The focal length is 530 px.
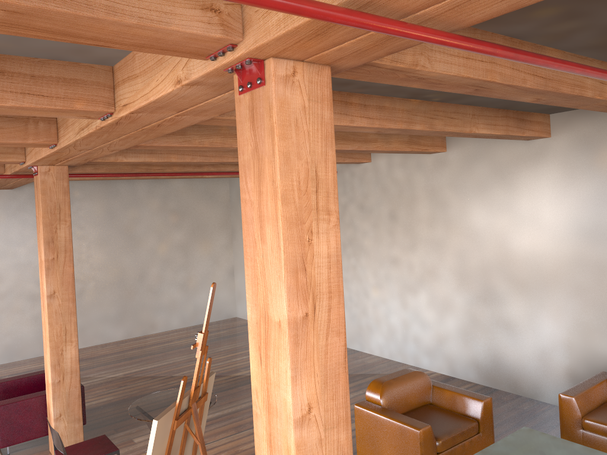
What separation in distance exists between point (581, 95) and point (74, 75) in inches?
123

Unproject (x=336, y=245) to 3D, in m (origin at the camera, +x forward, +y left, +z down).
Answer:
(2.11, -0.13, 0.17)

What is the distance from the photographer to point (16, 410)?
5.57 metres

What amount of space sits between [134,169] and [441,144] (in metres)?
4.34

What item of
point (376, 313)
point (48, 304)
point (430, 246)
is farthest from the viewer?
point (376, 313)

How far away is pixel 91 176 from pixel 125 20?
5.41 metres

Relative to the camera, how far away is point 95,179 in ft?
28.4

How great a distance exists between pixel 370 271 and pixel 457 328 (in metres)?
1.78

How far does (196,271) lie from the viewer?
1155 centimetres

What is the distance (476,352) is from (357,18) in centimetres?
643

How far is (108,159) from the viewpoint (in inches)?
233

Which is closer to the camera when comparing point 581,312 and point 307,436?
point 307,436

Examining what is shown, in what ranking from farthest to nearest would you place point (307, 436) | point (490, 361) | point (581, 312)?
point (490, 361)
point (581, 312)
point (307, 436)

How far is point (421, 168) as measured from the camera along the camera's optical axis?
299 inches

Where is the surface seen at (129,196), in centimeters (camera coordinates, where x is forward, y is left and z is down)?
(1072, 355, -13)

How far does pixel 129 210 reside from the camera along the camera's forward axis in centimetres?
1072

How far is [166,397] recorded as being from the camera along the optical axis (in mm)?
4536

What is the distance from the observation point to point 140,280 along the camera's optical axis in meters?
10.8

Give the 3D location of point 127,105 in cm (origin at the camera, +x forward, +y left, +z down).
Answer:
(290, 97, -54)

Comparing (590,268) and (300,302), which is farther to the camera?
(590,268)

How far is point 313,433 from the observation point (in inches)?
79.2

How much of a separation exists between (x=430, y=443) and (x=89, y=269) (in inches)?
307

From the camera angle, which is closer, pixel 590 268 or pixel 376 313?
pixel 590 268
